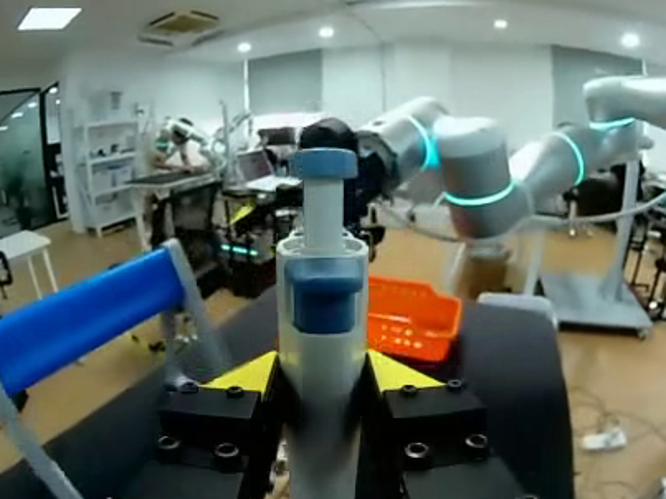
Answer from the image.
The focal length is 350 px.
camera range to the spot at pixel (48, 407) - 1.2 m.
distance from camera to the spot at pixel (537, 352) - 0.6 m.
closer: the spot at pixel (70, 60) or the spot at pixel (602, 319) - The spot at pixel (602, 319).
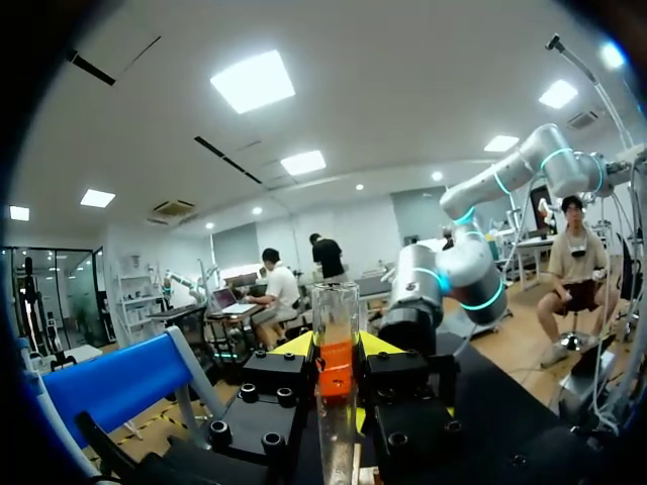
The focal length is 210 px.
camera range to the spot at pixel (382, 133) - 2.6 m.
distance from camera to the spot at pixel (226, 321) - 1.6 m.
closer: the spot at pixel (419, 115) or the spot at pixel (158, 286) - The spot at pixel (419, 115).
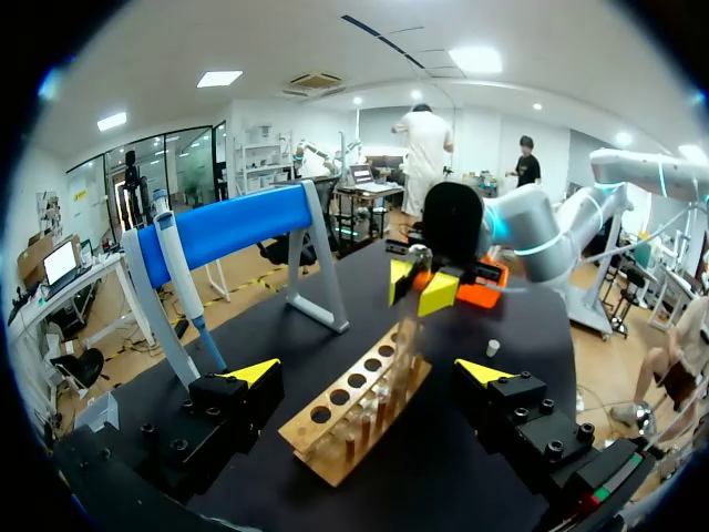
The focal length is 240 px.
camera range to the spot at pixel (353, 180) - 2.2 m.
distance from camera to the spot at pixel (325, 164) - 2.6 m.
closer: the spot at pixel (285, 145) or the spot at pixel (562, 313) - The spot at pixel (562, 313).
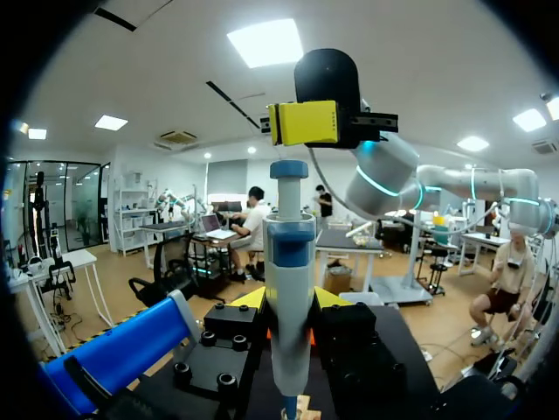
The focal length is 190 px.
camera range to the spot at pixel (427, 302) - 1.7 m.
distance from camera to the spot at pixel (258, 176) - 5.6 m.
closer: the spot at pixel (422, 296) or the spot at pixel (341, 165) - The spot at pixel (422, 296).
